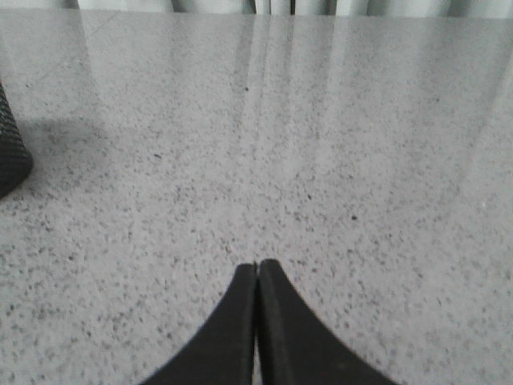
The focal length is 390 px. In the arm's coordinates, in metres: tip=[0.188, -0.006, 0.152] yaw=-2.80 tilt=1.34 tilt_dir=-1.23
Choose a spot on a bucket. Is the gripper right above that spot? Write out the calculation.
Bucket: pixel (11, 148)
Going straight down, the gripper lands at: (263, 369)
Gap right in the image ≈ -0.137 m
Gap up in the image ≈ 0.118 m
Image right, in the arm's axes = (cos(yaw), sin(yaw)) = (cos(-2.80), sin(-2.80)) = (-0.942, -0.335)
Image up, in the arm's axes = (-sin(yaw), cos(yaw)) = (0.335, -0.942)
Move = gap right × image right + gap up × image up = -0.137 × (-0.942, -0.335) + 0.118 × (0.335, -0.942) = (0.169, -0.065) m
New position = tip + move = (0.188, -0.006) + (0.169, -0.065) = (0.357, -0.071) m
Distance to move = √(0.169² + (-0.065)²) = 0.181 m
Lined up (within 0.02 m)? 0.181 ≥ 0.02, so no
